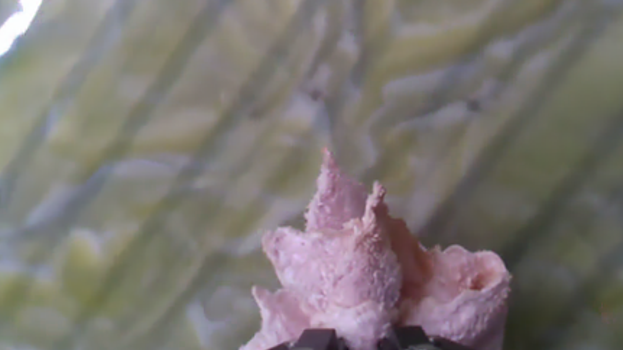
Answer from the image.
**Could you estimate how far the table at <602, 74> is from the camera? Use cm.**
Approximately 30.6 cm.

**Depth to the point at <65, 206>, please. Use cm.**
Estimated at 37.3 cm.

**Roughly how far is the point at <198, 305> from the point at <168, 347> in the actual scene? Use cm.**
Looks like 3.0 cm.

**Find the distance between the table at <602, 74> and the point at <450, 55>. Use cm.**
Estimated: 7.4 cm.

